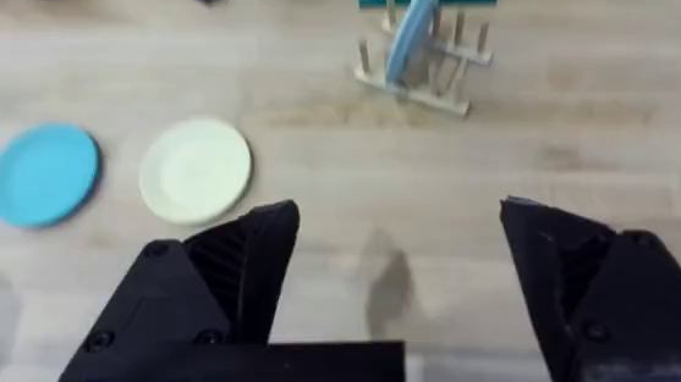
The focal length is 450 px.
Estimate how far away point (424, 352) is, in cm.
39.9
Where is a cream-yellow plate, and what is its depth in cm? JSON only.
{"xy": [197, 169], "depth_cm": 46.1}
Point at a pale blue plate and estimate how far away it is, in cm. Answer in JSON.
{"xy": [412, 28], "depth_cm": 38.7}
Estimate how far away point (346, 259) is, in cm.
42.9
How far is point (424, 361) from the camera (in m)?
0.397
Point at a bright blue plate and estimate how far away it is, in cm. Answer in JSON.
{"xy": [48, 173], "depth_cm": 46.7}
